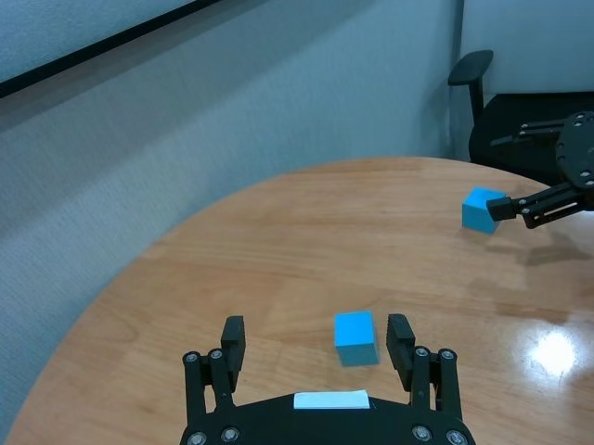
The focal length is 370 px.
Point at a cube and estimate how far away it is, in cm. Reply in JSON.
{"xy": [355, 340], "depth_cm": 27.6}
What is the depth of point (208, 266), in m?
0.45
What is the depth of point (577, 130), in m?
0.29
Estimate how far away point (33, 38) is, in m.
0.36
